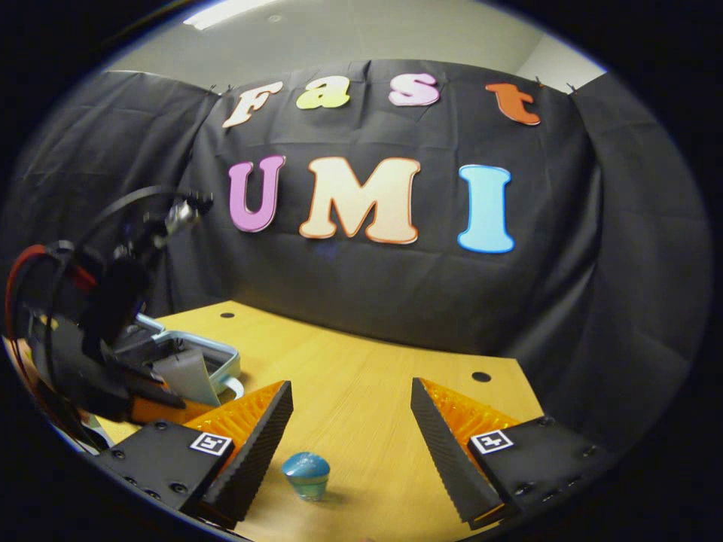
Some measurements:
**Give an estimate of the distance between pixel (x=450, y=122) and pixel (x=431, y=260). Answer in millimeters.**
It comes to 575 mm.

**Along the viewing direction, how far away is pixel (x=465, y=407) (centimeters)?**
Its depth is about 10.4 cm.

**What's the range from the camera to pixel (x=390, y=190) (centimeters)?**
It's 72.9 cm away.

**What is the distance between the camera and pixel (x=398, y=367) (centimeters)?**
About 58.7 cm from the camera.

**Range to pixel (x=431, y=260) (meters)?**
That's 0.710 m.

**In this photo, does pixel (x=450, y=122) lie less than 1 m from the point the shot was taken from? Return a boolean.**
True

